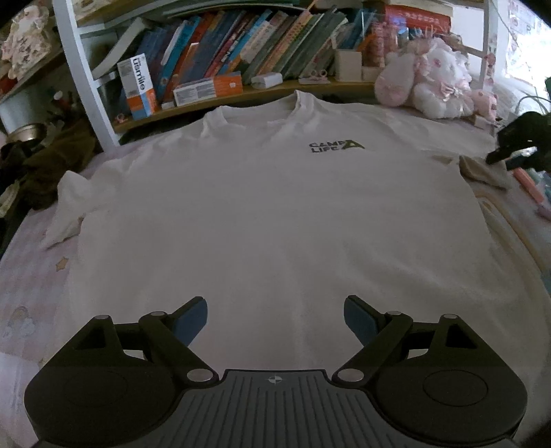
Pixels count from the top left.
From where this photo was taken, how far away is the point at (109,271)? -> Looks like 22.9 cm.
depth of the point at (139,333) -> It's 8.2 cm away.
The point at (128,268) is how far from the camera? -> Depth: 22.8 cm.
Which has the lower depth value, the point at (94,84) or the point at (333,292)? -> The point at (333,292) is nearer the lens.
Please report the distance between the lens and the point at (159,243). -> Looks like 24.7 cm.
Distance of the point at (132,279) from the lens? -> About 21.9 cm from the camera.
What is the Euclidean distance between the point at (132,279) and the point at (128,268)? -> It comes to 1.6 cm.
